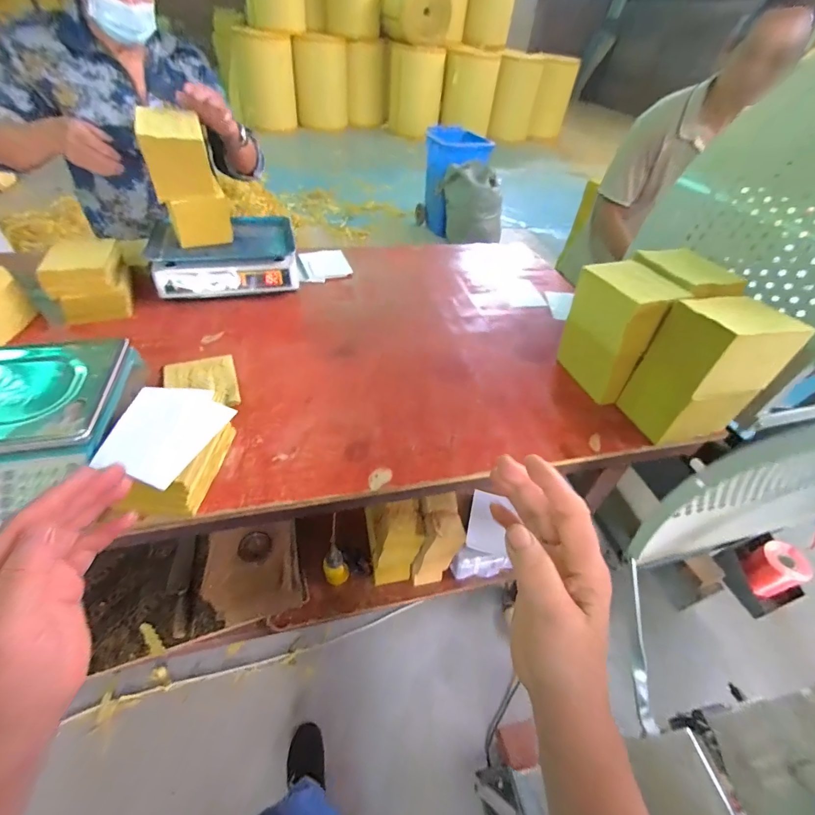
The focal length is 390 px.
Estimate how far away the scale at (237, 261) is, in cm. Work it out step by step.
Opposite edges: (149, 264), (296, 252)
True size ≈ 38.3 cm
Size in pixels = √((296 − 149)² + (264 − 252)²) = 147 px
Distance = focal length × true size / size in pixels = 390 × 38.3 / 147 = 101.6 cm
